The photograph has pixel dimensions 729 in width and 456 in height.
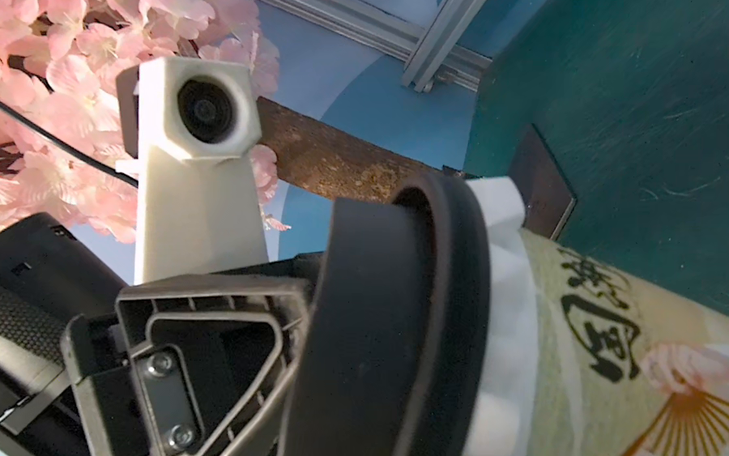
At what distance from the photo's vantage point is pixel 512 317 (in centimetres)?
9.1

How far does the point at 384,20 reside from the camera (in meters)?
0.744

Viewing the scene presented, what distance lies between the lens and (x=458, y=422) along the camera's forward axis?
0.277 feet

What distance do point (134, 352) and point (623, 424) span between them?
13.2cm

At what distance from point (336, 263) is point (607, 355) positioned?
53mm

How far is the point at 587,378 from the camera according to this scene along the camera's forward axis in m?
0.091

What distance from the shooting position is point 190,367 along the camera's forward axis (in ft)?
0.525

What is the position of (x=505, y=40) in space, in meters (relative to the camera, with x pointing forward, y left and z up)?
(0.650, -0.170, 0.203)

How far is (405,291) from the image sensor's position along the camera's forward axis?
0.305ft

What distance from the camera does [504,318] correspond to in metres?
0.091

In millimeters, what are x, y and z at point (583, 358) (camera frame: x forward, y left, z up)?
(93, -40, -22)

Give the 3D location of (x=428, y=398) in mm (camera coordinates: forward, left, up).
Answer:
(84, -10, -25)

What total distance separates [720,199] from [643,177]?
6.8 centimetres

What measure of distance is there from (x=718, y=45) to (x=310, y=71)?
54.2 cm

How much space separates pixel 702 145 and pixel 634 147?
6.2 cm

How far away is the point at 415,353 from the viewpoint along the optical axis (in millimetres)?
88

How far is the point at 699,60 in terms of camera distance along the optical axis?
297mm
